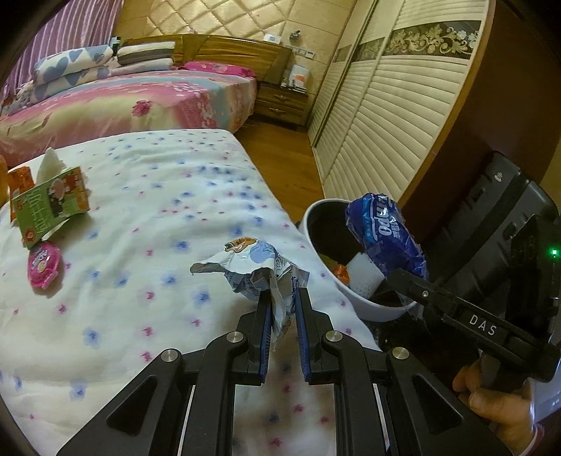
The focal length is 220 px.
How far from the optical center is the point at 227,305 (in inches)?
5.64

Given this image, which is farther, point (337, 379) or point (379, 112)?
point (379, 112)

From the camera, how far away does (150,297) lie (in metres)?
0.13

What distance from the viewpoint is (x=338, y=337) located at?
76 millimetres

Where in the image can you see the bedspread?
(158, 210)

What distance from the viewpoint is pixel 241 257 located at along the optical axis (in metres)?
0.11

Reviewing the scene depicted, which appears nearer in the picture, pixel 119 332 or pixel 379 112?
pixel 119 332

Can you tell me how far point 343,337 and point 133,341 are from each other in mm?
124

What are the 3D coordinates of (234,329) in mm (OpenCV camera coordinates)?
(-33, 58, 130)

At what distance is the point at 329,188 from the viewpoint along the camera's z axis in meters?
1.24

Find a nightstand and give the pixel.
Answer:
(281, 102)

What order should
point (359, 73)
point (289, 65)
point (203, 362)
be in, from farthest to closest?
point (289, 65), point (359, 73), point (203, 362)

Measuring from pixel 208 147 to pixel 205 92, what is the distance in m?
0.52

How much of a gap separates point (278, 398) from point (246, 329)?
6.0 cm

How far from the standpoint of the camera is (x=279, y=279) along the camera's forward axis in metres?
0.11

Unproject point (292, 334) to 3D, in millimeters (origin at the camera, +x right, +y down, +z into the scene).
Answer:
(5, 65, 139)

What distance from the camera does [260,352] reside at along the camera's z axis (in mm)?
71

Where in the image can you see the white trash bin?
[316, 225]

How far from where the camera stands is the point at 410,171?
0.54m

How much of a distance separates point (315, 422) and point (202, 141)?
1.169 feet

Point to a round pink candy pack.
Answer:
[44,265]
